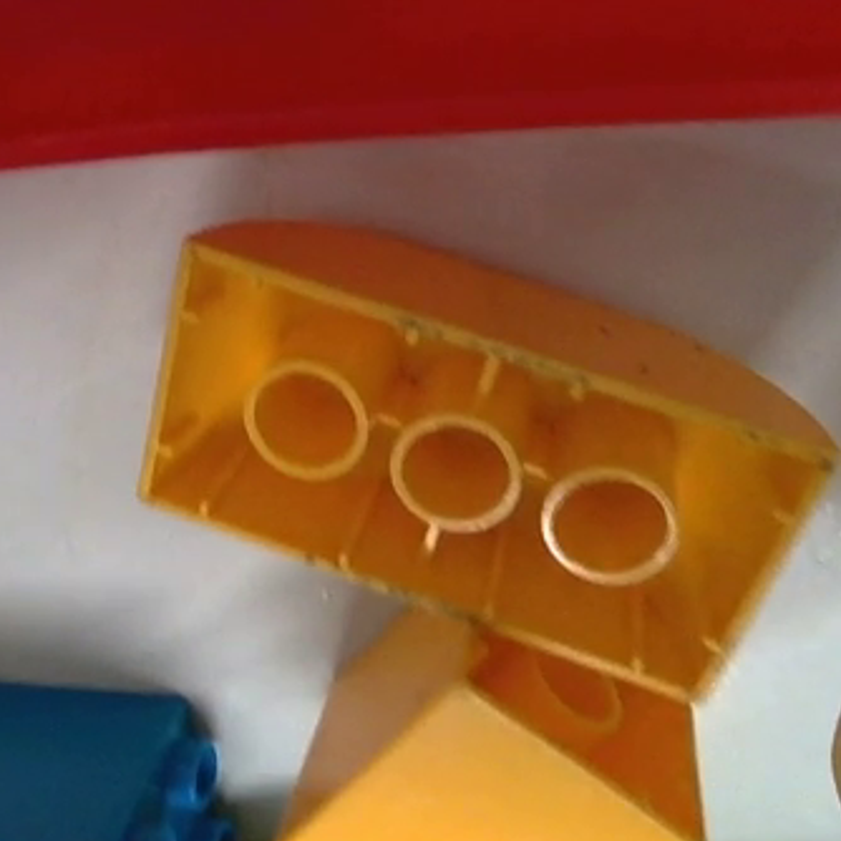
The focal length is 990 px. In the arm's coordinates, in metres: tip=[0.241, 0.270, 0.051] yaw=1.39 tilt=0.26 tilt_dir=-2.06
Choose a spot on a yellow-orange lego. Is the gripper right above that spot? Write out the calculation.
Yellow-orange lego: pixel (497, 799)
Spot straight below the gripper: (385, 622)
Gap right in the picture ≈ 0.014 m
Gap up in the picture ≈ -0.015 m
Picture right, in the arm's axes = (cos(yaw), sin(yaw)) = (cos(1.39), sin(1.39)) = (0.180, 0.984)
Picture up, in the arm's axes = (-sin(yaw), cos(yaw)) = (-0.984, 0.180)
Move = gap right × picture right + gap up × picture up = 0.014 × (0.180, 0.984) + (-0.015) × (-0.984, 0.180) = (0.017, 0.011) m
Target = tip + move = (0.241, 0.270) + (0.017, 0.011) = (0.258, 0.281) m
Distance to move = √(0.017² + 0.011²) = 0.02025 m
Lined up (within 0.02 m)? 0.02025 ≥ 0.02, so no
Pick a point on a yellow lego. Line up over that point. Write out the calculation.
Yellow lego: pixel (446, 429)
Spot straight below the gripper: (385, 622)
Gap right in the picture ≈ 0.004 m
Gap up in the picture ≈ 0.020 m
Picture right, in the arm's axes = (cos(yaw), sin(yaw)) = (cos(1.39), sin(1.39)) = (0.180, 0.984)
Picture up, in the arm's axes = (-sin(yaw), cos(yaw)) = (-0.984, 0.180)
Move = gap right × picture right + gap up × picture up = 0.004 × (0.180, 0.984) + 0.020 × (-0.984, 0.180) = (-0.019, 0.008) m
Target = tip + move = (0.241, 0.270) + (-0.019, 0.008) = (0.222, 0.278) m
Distance to move = √((-0.019)² + 0.008²) = 0.021 m
Lined up to begin with (within 0.02 m)? 0.021 ≥ 0.02, so no
